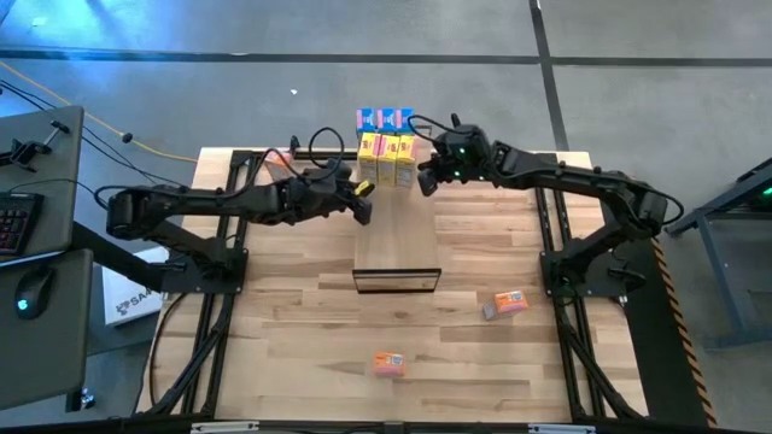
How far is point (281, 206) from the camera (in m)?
0.753
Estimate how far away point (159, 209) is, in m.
0.661
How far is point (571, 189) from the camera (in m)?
0.716
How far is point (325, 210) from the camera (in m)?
0.811
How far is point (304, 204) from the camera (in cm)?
74.7
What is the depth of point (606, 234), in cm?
77.8
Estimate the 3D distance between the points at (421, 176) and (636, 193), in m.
0.409
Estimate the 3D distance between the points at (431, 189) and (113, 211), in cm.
60.8
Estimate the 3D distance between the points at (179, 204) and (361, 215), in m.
0.336
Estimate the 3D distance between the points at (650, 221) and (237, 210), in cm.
74.5
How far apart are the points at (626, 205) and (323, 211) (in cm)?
56.7
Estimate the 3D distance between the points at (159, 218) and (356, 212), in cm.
36.4
